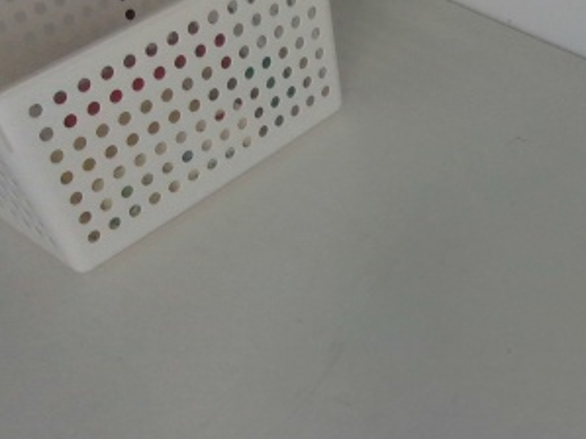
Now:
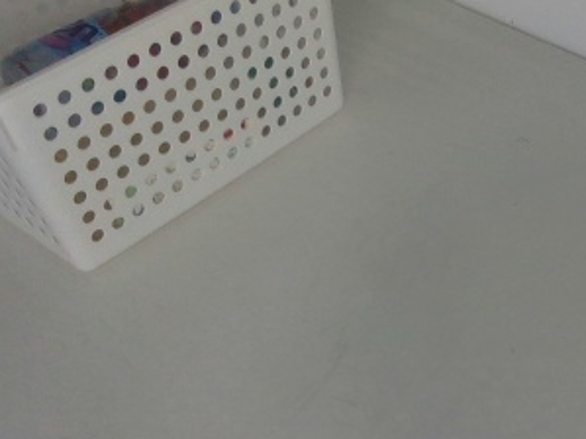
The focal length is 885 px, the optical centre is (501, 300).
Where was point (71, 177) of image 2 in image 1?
[67, 177]
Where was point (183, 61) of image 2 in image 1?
[179, 61]
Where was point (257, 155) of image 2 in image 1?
[255, 156]
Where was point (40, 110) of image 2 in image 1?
[35, 111]
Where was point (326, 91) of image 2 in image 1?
[324, 91]
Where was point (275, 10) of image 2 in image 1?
[273, 10]
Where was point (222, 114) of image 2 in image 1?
[219, 114]
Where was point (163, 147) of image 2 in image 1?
[160, 148]
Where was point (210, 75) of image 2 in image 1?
[207, 75]
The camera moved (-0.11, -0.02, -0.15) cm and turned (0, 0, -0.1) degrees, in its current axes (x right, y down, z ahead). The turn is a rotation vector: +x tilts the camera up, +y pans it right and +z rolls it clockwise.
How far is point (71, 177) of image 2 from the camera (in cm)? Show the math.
Match in image 1: (67, 177)
Lens distortion: small
With the camera's turn undone = (67, 177) rotated by (0, 0, 0.1) degrees = (67, 176)
Disparity in x = 67 - 71 = -4 px, too small to triangulate
Depth ~ 53.2 cm
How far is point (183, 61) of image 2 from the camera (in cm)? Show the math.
Match in image 1: (179, 61)
Lens distortion: small
With the camera's turn undone = (179, 61) rotated by (0, 0, 0.1) degrees = (179, 60)
Disparity in x = 179 - 183 = -4 px, too small to triangulate
Depth ~ 55.2 cm
